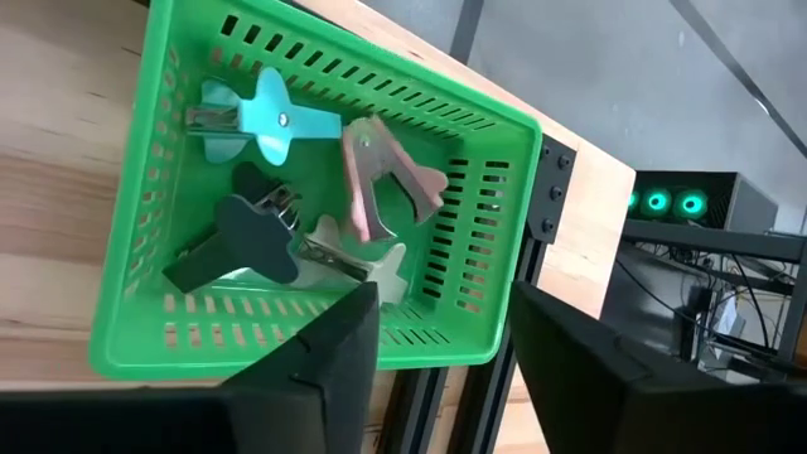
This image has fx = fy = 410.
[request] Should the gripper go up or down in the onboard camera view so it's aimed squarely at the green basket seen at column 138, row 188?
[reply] up
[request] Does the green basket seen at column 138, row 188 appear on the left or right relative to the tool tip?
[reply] left
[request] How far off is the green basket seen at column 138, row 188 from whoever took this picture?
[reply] 10.6 cm
